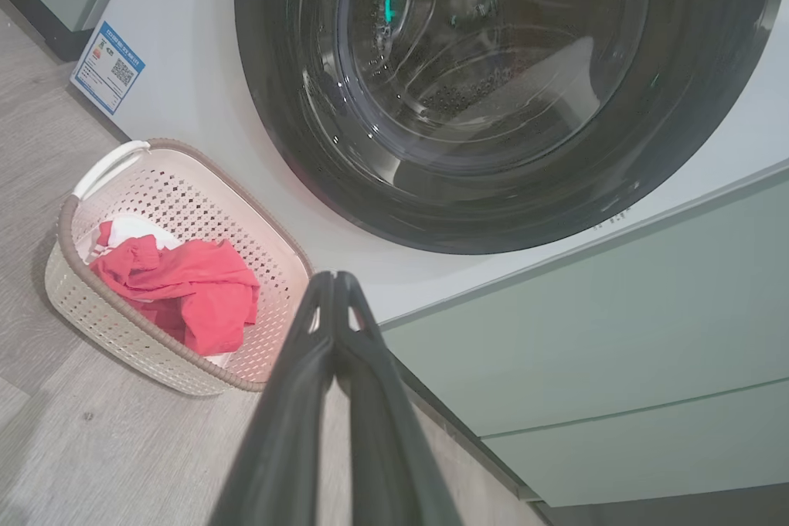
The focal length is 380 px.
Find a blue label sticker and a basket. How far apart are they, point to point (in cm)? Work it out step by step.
Blue label sticker: pixel (110, 67), depth ≈ 50.6 cm
Basket: pixel (154, 181), depth ≈ 50.4 cm
Gap in the image plane ≈ 17.1 cm
Depth gap = 50.6 − 50.4 = 0.2 cm
Distance = √(gap in the image plane² + depth gap²) = √(17.1² + 0.2²) = 17.1 cm
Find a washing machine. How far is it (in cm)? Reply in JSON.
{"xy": [464, 117], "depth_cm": 47.2}
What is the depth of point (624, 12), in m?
0.34
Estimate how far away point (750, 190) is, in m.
0.43
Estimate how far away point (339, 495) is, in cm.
63.0
